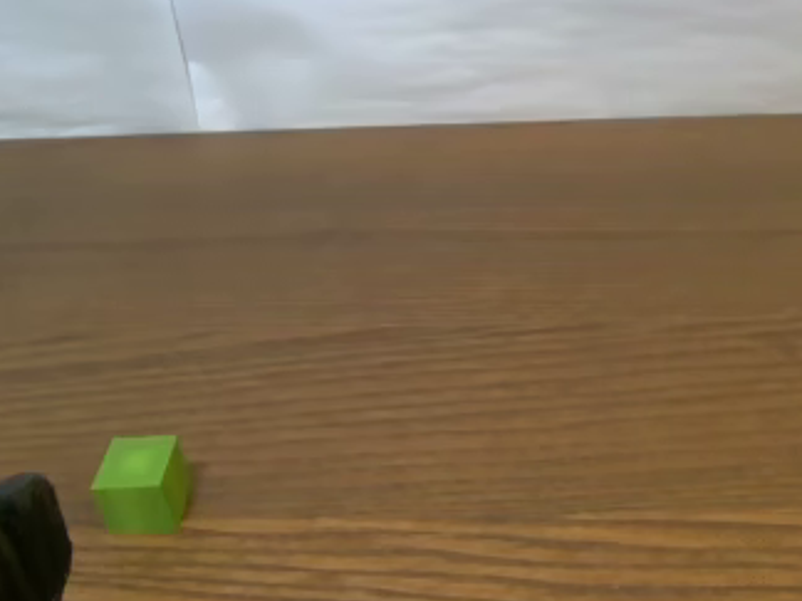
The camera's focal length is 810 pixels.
Relative to the jaws, the side-to-side position of the green cube at x=144, y=476 is 12.3 cm to the left.
The green cube at x=144, y=476 lies ahead of the gripper tips, along the gripper axis, by 16.0 cm.
